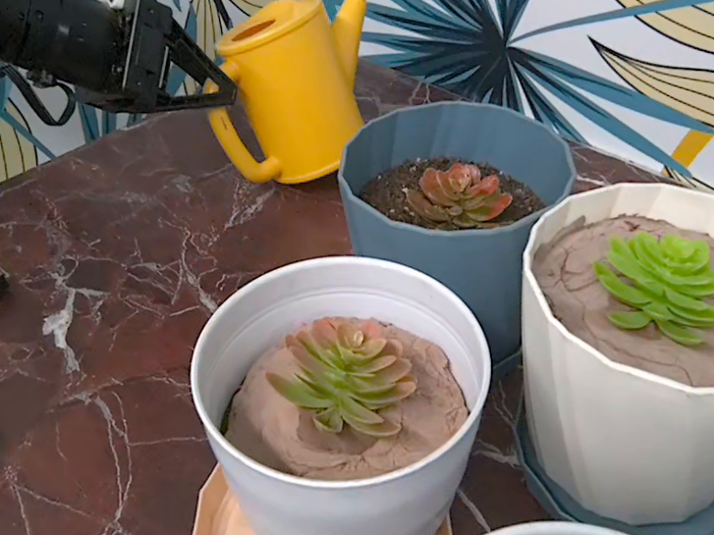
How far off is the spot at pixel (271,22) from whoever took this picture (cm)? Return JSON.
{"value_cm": 54.2}

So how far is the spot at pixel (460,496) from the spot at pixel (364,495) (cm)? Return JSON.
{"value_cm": 14.1}

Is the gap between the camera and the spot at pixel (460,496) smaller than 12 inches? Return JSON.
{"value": false}

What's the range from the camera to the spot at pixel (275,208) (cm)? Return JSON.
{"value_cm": 58.9}

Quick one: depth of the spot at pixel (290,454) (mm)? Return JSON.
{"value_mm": 289}

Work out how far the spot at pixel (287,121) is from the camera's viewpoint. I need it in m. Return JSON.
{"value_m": 0.549}

